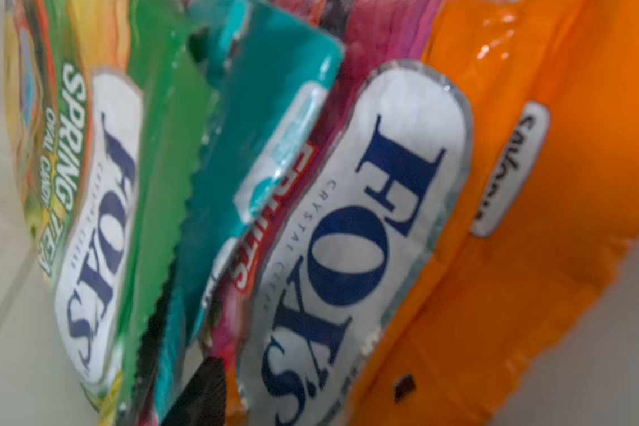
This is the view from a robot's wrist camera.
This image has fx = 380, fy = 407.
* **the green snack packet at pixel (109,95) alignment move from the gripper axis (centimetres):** left by 4.6 / up by 5.9
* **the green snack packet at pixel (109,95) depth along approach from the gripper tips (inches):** 1.2
